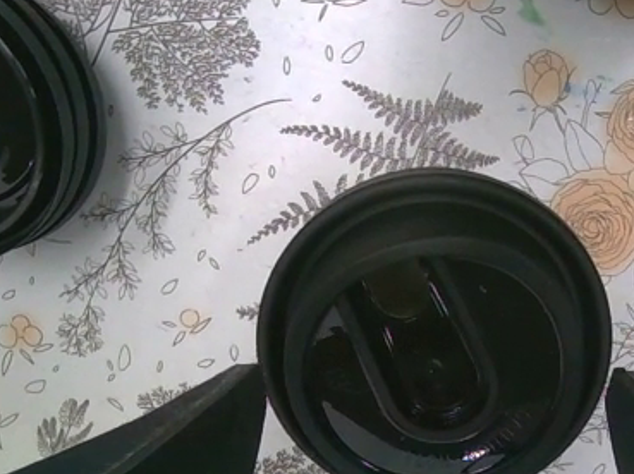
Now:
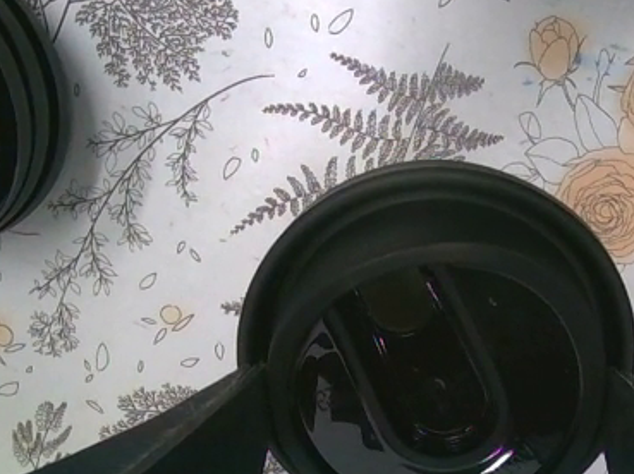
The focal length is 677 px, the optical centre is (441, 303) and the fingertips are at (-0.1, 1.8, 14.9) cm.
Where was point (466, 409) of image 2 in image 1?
[460, 387]
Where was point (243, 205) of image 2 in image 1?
[259, 217]
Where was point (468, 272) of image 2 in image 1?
[462, 263]
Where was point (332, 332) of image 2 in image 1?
[342, 316]
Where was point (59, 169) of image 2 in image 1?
[94, 182]
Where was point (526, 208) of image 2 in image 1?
[516, 218]
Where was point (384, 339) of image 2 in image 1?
[387, 324]
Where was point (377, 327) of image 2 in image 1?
[381, 313]
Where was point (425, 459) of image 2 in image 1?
[423, 432]
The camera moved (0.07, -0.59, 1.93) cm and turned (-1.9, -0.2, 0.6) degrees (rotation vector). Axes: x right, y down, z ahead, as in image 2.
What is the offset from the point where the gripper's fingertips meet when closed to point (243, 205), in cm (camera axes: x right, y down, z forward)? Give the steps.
In image 1: (259, 217)
Lens distortion: small
Without the rotation = (259, 217) rotated by (1.9, 0.2, -0.6) degrees = (260, 196)
Shift in x = 260 − 243 = 17 px
Pixels from centre = 260 − 441 = -181 px
Depth = (focal length × move right − pixels from centre × move ahead) ÷ shift = (677 × 0.07 − (-181) × 1.93) ÷ 17 = (47.39 − (-349.33)) ÷ 17 = 396.72 ÷ 17 = 23.3 cm
Right of the camera = (x − centre x) × depth ÷ focal length = (243 − 441) × 23.3 ÷ 677 = -6.8 cm
Down from the camera = (y − centre y) × depth ÷ focal length = (205 − 303) × 23.3 ÷ 677 = -3.4 cm
From the fingertips = (right, down, depth) − fingertips = (-6.8, -3.4, 23.3) − (-0.1, 1.8, 14.9) = (-6.7, -5.2, 8.4) cm
Between the fingers? no
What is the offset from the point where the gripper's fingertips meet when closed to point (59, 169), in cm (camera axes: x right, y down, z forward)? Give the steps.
In image 1: (94, 182)
Lens distortion: small
Without the rotation = (94, 182) rotated by (1.9, 0.2, -0.6) degrees = (93, 163)
Shift in x = 93 − 59 = 34 px
Pixels from centre = 93 − 441 = -348 px
Depth = (focal length × move right − pixels from centre × move ahead) ÷ shift = (677 × 0.07 − (-348) × 1.93) ÷ 34 = (47.39 − (-671.64)) ÷ 34 = 719.03 ÷ 34 = 21.1 cm
Right of the camera ≈ -12.1 cm
Down from the camera ≈ -4.2 cm
From the fingertips = (right, down, depth) − fingertips = (-12.1, -4.2, 21.1) − (-0.1, 1.8, 14.9) = (-12.0, -6.0, 6.2) cm
Between the fingers? no
